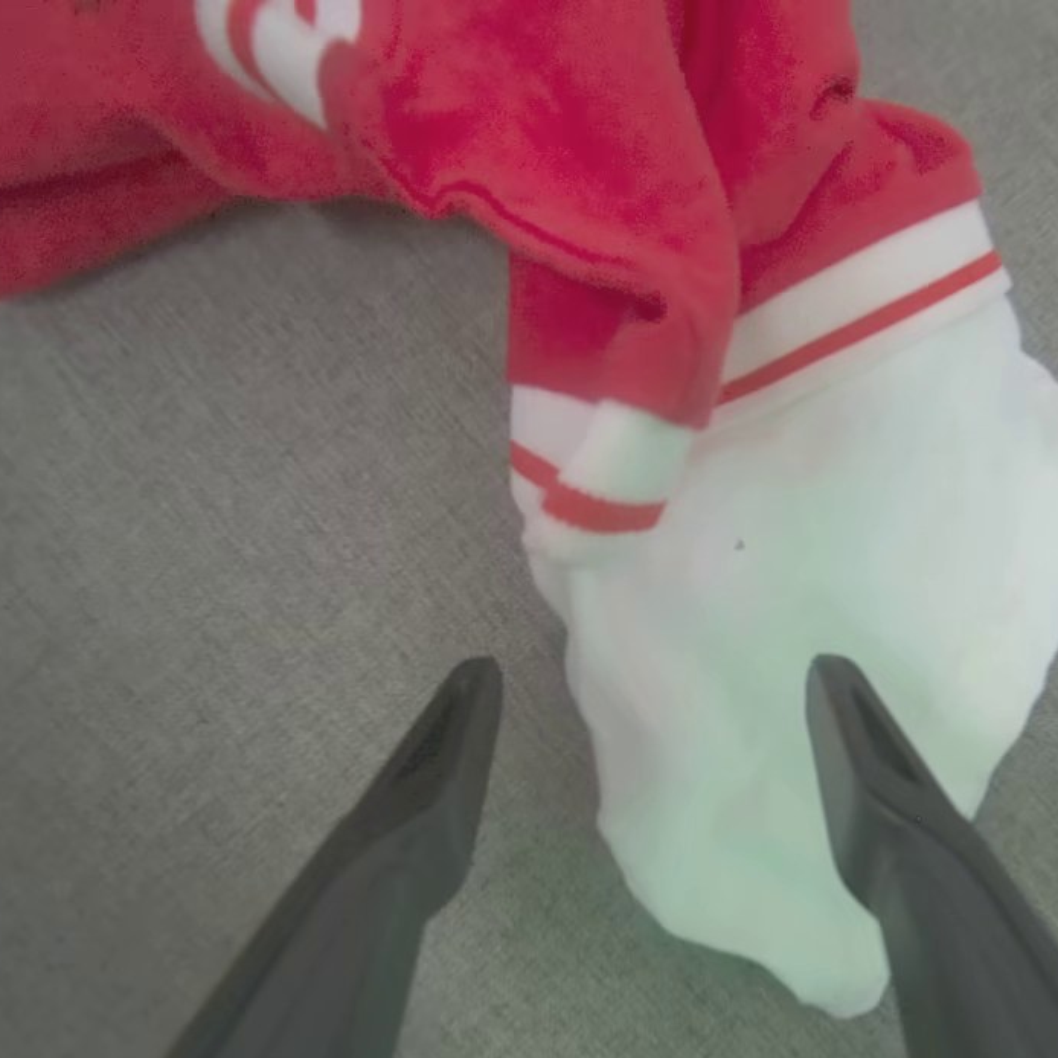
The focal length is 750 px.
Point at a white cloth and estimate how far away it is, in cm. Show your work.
Location: (889, 516)
Edges: (638, 897), (938, 329)
Size in the image = √((938 - 638)² + (897 - 329)²) = 642 px
True size ≈ 11.9 cm
Distance from the camera = focal length × true size / size in the image = 750 × 11.9 / 642 = 13.9 cm
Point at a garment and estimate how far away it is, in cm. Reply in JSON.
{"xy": [822, 482], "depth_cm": 14.0}
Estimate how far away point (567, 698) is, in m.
0.148
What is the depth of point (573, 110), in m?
0.085
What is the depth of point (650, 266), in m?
0.085
